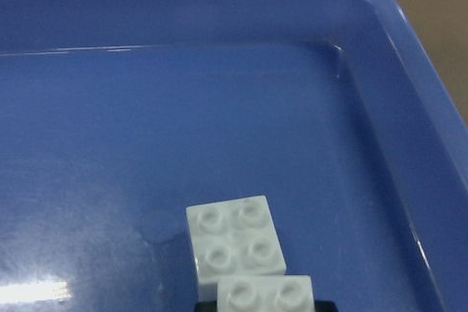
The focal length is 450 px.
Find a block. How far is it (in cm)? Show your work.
Position in the image: (234, 242)
Opposite edges: (194, 254), (278, 241)
Size in pixels = √((278 − 194)² + (254 − 241)²) = 85 px
True size ≈ 3.1 cm
Distance from the camera = focal length × true size ÷ size in pixels = 450 × 3.1 ÷ 85 = 16.4 cm
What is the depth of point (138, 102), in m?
0.226
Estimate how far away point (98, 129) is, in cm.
21.4
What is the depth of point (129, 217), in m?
0.189
